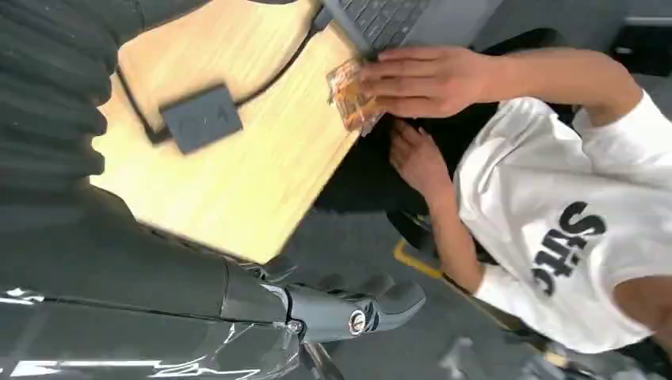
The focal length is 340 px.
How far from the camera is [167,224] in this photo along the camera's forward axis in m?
0.404

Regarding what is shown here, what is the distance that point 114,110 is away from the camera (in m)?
0.322

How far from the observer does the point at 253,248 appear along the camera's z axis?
0.494m

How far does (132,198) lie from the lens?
368mm

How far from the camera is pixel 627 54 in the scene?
2.140 m

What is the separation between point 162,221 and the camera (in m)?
0.398

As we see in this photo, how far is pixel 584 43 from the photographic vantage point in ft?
6.632
